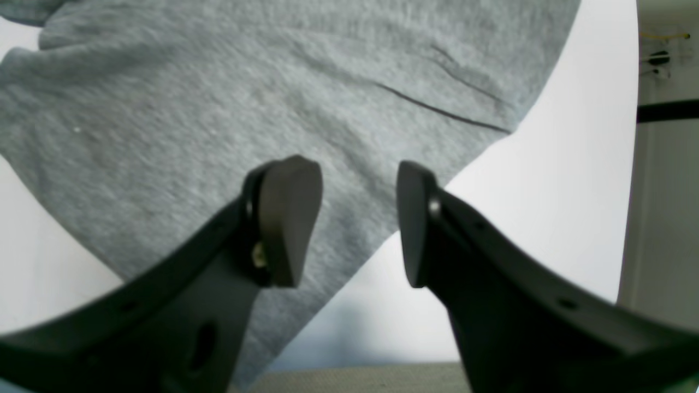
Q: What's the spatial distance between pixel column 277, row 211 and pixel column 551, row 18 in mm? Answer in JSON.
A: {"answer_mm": 223}
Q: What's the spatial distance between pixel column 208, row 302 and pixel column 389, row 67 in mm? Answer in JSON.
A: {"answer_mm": 147}
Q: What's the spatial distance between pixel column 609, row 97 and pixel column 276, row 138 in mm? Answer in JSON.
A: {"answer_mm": 233}
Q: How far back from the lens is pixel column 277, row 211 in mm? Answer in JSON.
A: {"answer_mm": 79}
